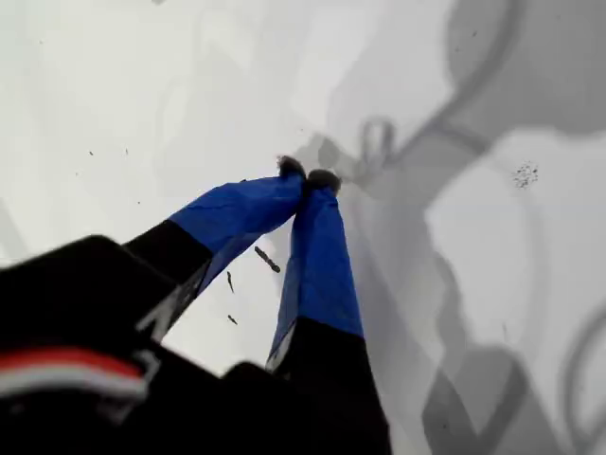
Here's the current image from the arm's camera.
- the spot at pixel (83, 207) camera distance: 0.30 metres
- the spot at pixel (209, 20) camera distance: 0.21 metres
- the spot at pixel (472, 147) camera distance: 0.16 metres
- the spot at pixel (544, 23) camera distance: 0.14 metres
- the spot at pixel (67, 166) camera distance: 0.30 metres
- the spot at pixel (554, 17) camera distance: 0.14 metres
- the spot at pixel (318, 125) to the spot at pixel (83, 207) dist: 0.19 metres
- real distance the spot at pixel (67, 166) to the spot at pixel (554, 17): 0.28 metres
